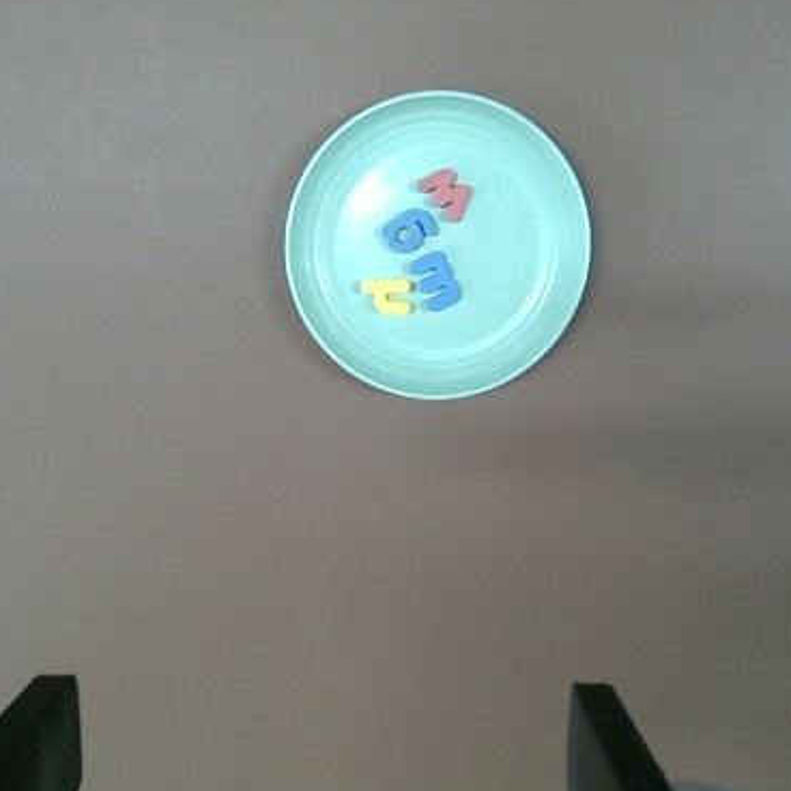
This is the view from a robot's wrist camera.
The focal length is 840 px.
- depth of the green plate near <544, 314>: 56 cm
- jaw alignment to the green plate near <544, 314>: 12 cm right; 9 cm up
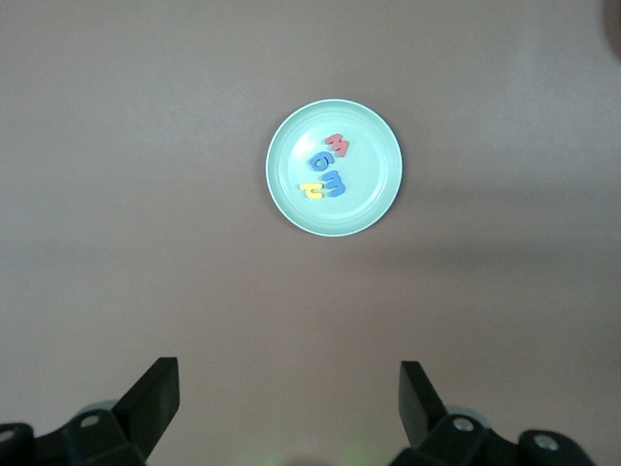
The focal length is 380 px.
- depth of the green plate near <290, 146>: 56 cm
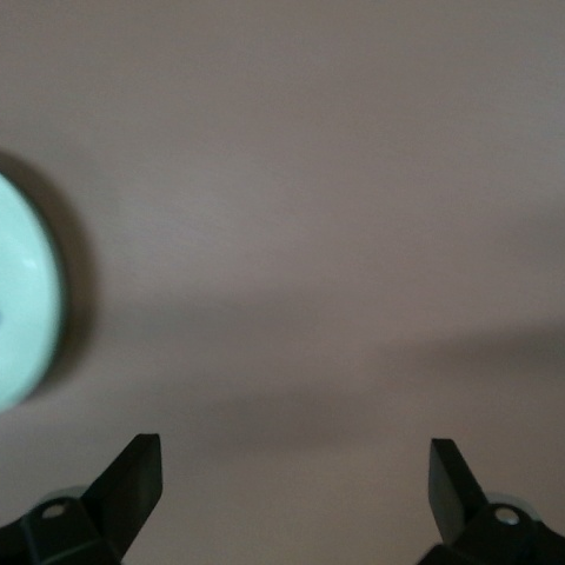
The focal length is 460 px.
- depth of the green plate near <15, 318>: 33 cm
